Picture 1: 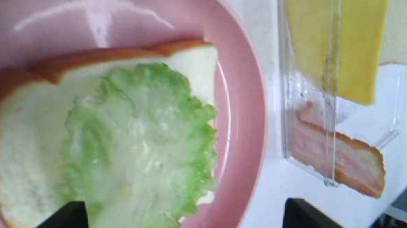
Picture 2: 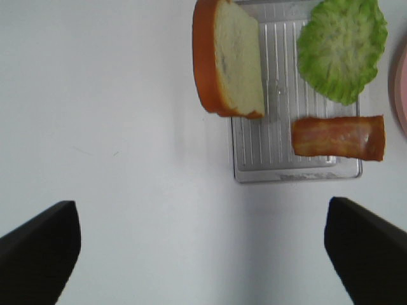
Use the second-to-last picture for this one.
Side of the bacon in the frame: right.
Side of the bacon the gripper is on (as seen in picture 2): left
